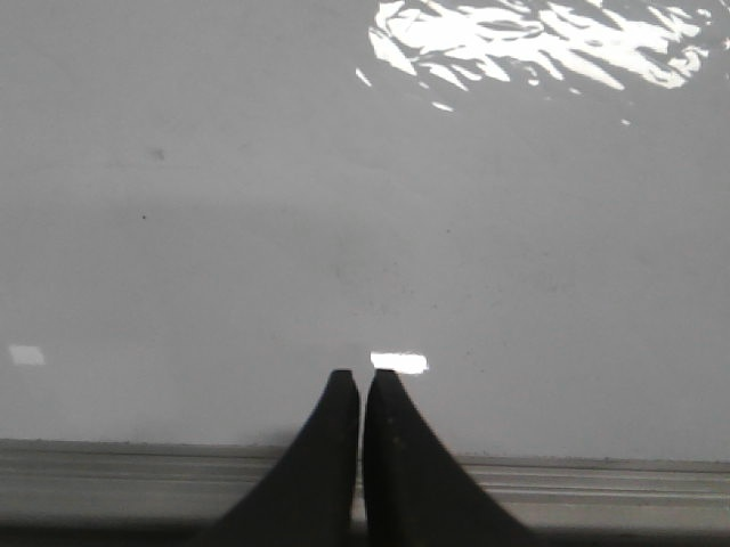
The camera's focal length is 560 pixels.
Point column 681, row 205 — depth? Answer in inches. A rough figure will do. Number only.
6
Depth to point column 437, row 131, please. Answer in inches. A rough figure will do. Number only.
6
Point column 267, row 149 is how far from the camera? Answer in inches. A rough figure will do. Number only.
6
